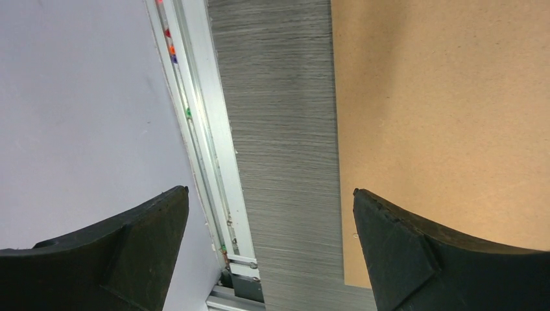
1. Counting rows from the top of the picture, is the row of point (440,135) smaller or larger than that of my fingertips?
smaller
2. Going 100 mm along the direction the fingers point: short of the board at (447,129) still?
no
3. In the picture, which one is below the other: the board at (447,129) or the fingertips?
the fingertips
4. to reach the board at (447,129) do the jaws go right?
yes
